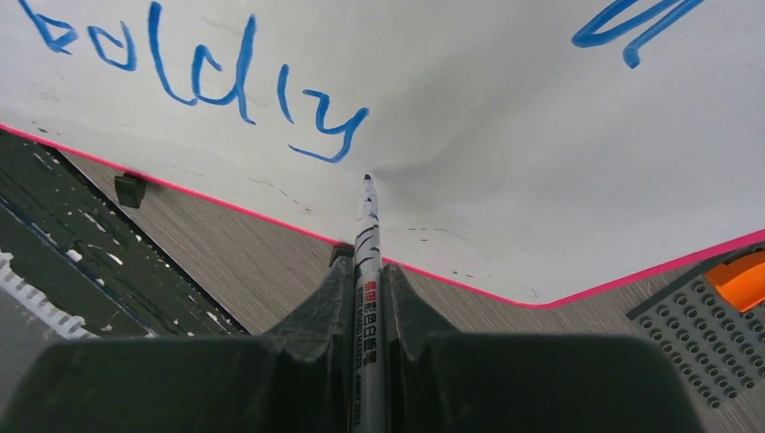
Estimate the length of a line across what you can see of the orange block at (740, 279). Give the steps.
Actual size ≈ 3.9 cm
Opposite edges: (734, 261), (750, 308)
Apparent size = √((750 - 734)² + (308 - 261)²) = 50 px
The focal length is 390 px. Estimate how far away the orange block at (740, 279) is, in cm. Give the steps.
Depth = focal length · actual size / apparent size = 390 · 3.9 / 50 = 30.4 cm
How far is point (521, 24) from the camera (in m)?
0.108
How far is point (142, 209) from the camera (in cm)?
30.8
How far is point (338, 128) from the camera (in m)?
0.170
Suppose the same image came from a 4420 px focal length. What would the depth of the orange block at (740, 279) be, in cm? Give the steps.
Depth = focal length · actual size / apparent size = 4420 · 3.9 / 50 = 344.8 cm
